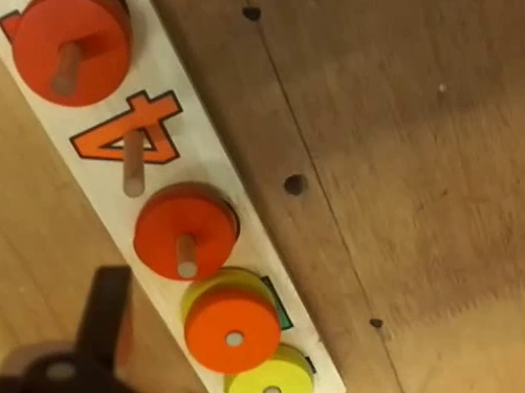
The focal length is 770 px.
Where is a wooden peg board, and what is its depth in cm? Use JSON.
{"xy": [209, 153], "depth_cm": 27.9}
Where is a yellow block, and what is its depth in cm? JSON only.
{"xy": [269, 387], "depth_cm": 31.4}
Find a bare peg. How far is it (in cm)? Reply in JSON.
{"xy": [134, 164], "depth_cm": 26.5}
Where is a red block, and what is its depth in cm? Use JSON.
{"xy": [187, 232], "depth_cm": 27.8}
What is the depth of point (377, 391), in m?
0.348
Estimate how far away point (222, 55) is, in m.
0.274
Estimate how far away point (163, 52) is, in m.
0.265
